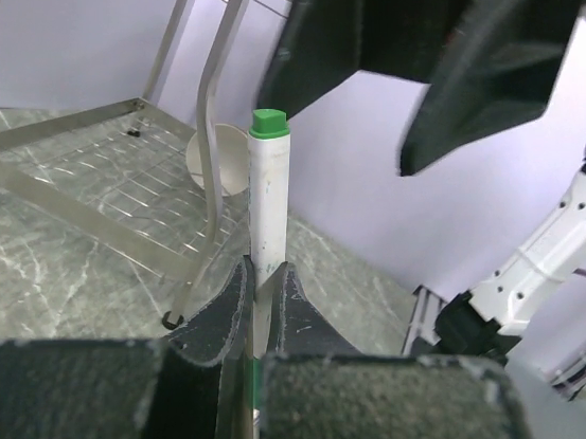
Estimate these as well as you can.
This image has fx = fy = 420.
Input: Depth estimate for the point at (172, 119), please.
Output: 0.745 metres
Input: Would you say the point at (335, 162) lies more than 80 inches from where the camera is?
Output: nope
